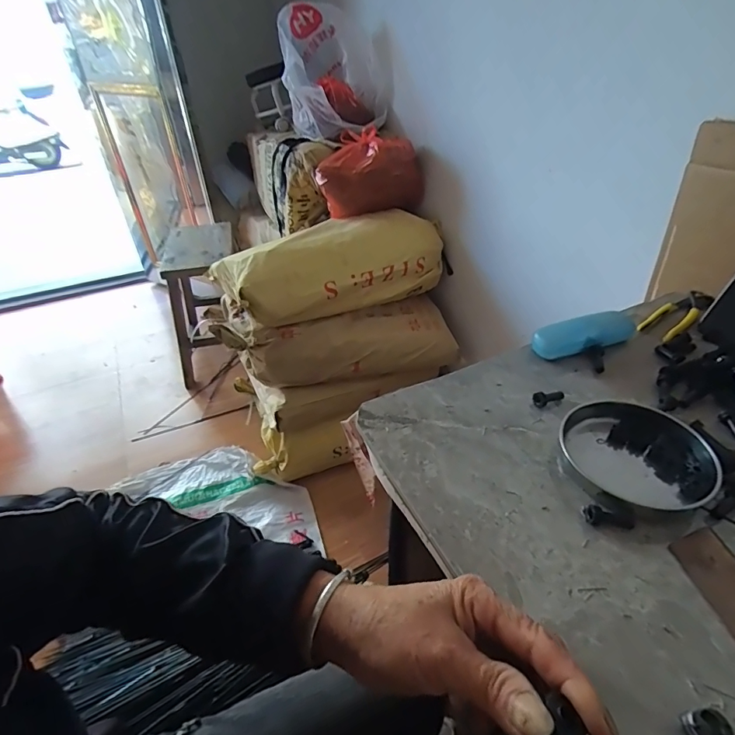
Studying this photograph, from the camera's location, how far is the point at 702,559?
1.207 feet

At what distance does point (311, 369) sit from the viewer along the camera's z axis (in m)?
1.248

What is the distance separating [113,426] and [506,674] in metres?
1.925

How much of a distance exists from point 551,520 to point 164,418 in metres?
1.646

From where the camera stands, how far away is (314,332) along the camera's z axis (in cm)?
119.0

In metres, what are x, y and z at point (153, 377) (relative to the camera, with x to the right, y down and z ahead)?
(-0.988, 0.045, 2.028)

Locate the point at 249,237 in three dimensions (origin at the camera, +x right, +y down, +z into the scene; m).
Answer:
(-0.581, -0.638, 2.154)

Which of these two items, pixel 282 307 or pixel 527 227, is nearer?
pixel 282 307

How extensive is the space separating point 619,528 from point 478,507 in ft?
0.416

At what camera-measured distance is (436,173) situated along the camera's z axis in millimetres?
1405

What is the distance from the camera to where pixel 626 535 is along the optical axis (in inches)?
15.88

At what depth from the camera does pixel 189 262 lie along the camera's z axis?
1.718m

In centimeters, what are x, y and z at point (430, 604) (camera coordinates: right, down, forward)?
(3.5, 13.2, 24.6)

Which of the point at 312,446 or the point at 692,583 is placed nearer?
the point at 692,583

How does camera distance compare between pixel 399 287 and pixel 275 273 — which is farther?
pixel 399 287

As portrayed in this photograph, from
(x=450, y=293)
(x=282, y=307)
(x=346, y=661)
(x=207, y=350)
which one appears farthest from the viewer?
(x=207, y=350)

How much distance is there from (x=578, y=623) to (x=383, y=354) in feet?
3.193

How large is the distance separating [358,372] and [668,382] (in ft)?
2.778

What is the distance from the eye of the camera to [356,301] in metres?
1.232

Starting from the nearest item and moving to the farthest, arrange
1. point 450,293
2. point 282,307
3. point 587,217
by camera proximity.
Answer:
point 282,307 < point 587,217 < point 450,293

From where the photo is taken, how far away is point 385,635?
238 mm

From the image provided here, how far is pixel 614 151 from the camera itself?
148.4 centimetres

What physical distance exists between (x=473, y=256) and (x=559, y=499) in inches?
55.56
